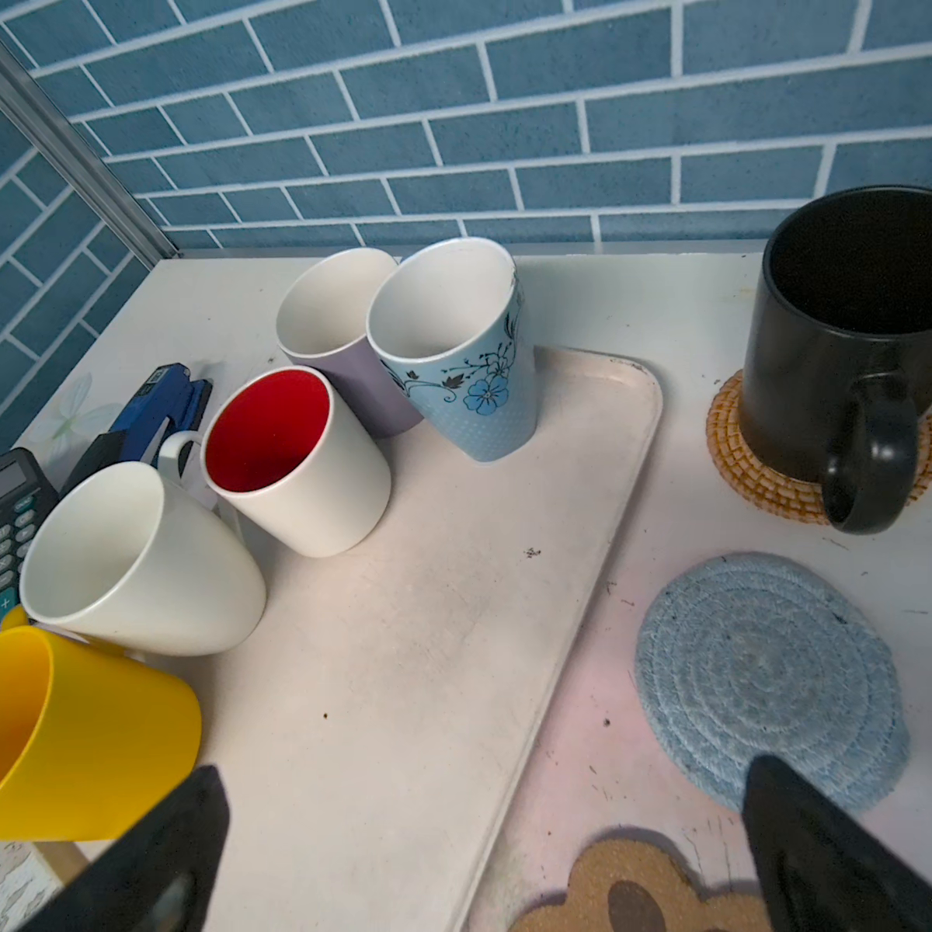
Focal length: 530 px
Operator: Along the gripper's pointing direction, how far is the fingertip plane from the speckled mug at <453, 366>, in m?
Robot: Approximately 0.186 m
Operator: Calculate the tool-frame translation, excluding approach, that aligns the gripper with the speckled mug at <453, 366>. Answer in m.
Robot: 0.009 m left / 0.023 m up
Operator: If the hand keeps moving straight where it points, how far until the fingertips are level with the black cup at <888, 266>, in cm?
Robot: Approximately 18.8 cm
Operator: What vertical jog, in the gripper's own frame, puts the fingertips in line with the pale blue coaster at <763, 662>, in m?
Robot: 0.084 m down
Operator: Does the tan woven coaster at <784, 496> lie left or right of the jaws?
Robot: Right
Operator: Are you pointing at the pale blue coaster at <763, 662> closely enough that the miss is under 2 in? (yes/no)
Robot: No
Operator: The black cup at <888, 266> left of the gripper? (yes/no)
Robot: No
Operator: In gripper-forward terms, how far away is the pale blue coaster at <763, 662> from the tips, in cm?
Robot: Approximately 11.5 cm
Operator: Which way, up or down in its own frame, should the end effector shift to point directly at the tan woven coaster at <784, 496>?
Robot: Down
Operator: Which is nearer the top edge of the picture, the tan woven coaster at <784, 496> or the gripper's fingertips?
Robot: The tan woven coaster at <784, 496>
